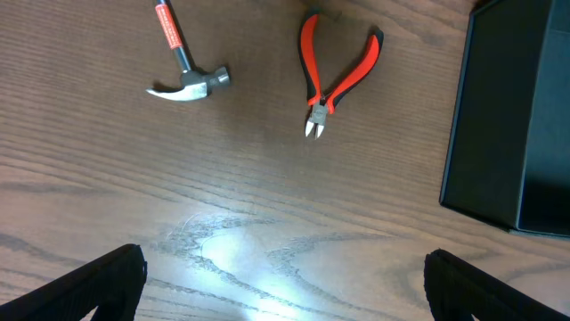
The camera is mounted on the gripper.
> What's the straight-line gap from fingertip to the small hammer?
Approximately 18.1 centimetres
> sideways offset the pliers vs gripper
3.1 centimetres to the right
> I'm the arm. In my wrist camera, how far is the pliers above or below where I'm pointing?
0.8 centimetres up
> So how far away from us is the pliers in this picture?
Approximately 24.8 centimetres
